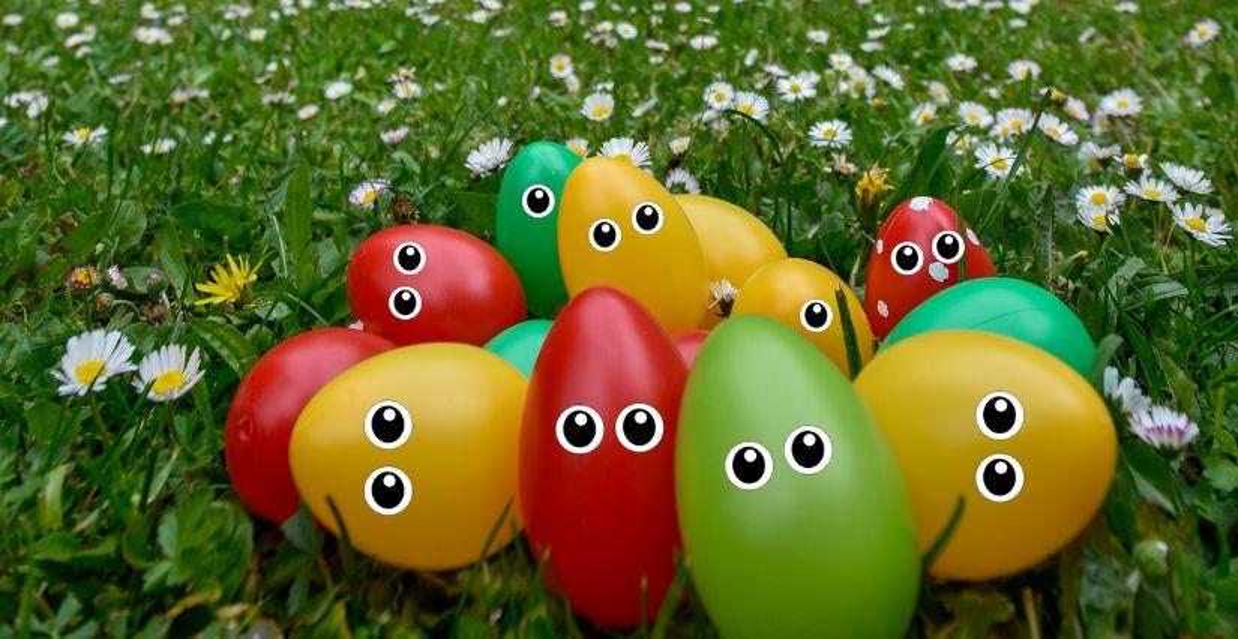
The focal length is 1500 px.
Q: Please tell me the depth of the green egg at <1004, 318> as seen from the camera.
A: Roughly 0.330 m
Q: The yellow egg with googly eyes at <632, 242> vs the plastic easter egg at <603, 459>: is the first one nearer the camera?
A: No
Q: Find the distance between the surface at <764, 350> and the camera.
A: Roughly 0.291 m
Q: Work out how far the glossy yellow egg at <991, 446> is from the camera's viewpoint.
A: Roughly 0.293 m
